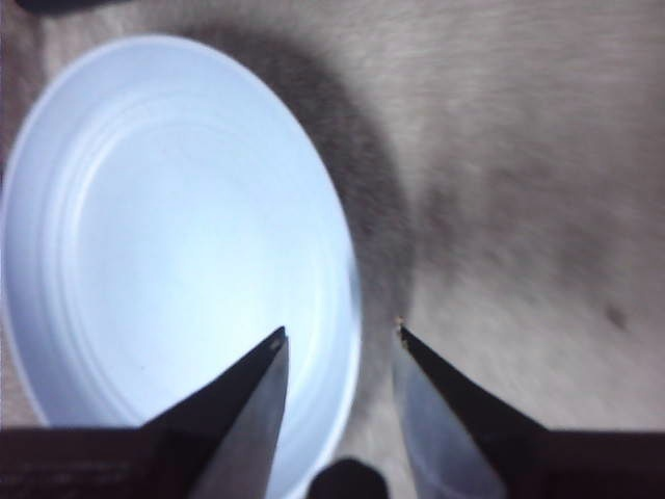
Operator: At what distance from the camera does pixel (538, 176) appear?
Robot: 14.7 centimeters, roughly.
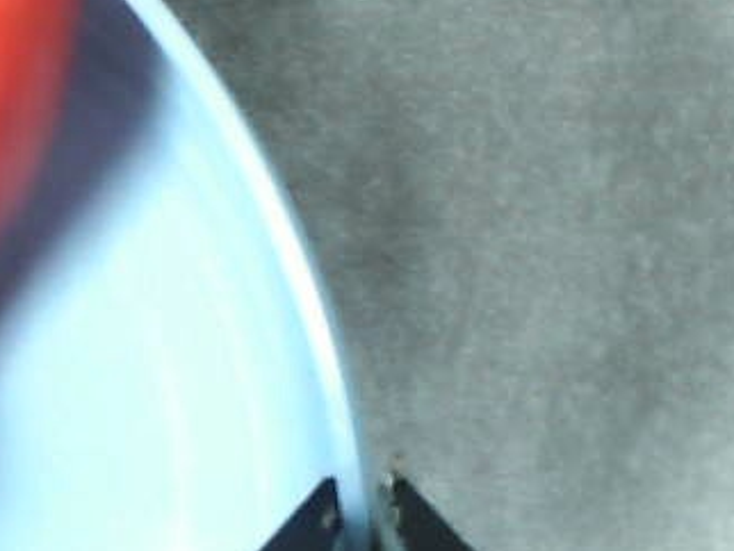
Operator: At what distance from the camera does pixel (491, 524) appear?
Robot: 23.1 centimeters, roughly.
